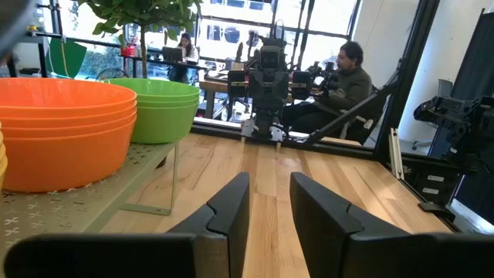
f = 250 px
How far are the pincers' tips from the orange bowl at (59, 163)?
Around 5.8 inches, I'd say.
